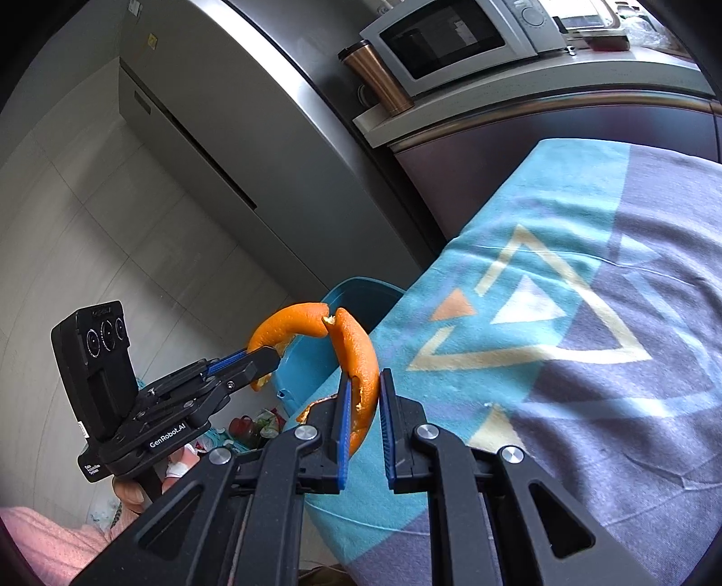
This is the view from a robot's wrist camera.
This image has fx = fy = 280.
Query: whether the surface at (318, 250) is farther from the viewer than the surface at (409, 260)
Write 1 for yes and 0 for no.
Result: 1
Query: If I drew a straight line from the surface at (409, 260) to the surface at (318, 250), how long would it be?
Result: Approx. 34.7 centimetres
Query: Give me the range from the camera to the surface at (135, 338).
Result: Approx. 97.3 centimetres
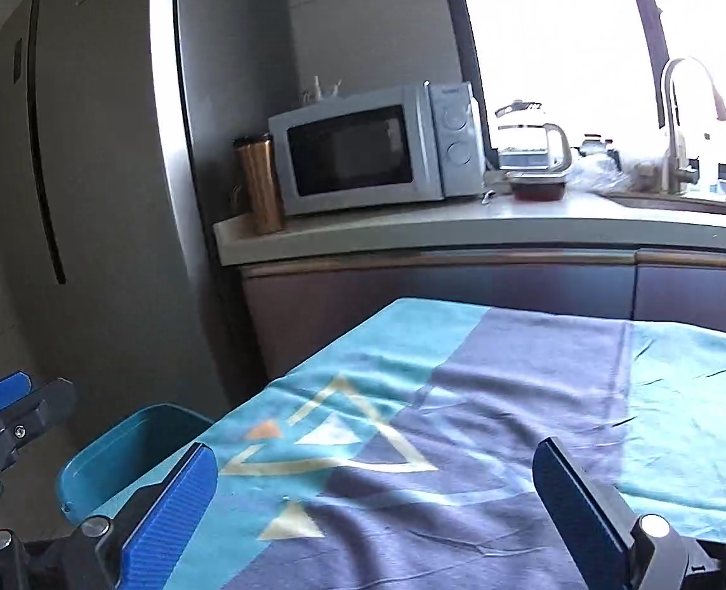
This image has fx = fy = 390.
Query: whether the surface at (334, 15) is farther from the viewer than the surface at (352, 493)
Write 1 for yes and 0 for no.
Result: 1
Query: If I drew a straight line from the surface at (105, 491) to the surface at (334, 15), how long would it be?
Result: Approx. 132.0 centimetres
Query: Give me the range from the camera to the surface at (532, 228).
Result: Approx. 55.7 centimetres
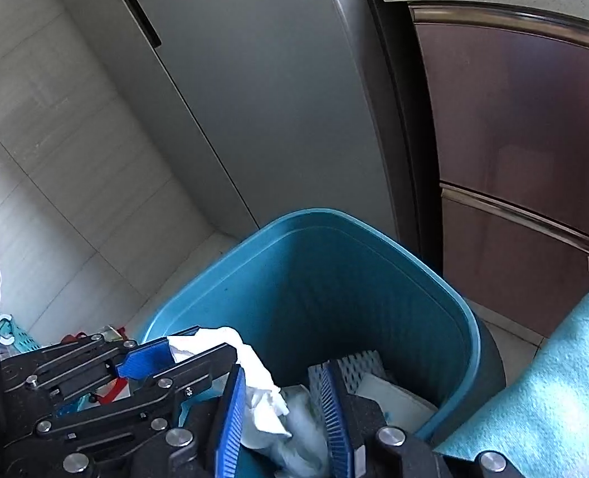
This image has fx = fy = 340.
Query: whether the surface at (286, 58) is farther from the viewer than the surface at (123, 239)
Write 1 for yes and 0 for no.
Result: 0
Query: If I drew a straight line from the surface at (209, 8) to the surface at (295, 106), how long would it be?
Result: Approx. 23.6 centimetres
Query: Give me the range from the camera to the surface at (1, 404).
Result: Approx. 9.1 centimetres
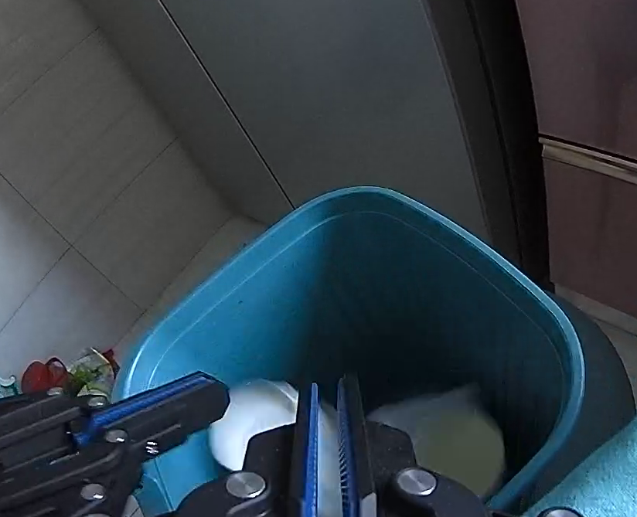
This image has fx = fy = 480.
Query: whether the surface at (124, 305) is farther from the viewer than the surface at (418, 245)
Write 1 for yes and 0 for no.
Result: 1
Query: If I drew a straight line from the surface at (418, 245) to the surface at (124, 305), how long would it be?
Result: Approx. 127.2 centimetres
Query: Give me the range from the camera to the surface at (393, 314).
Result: Approx. 29.5 centimetres
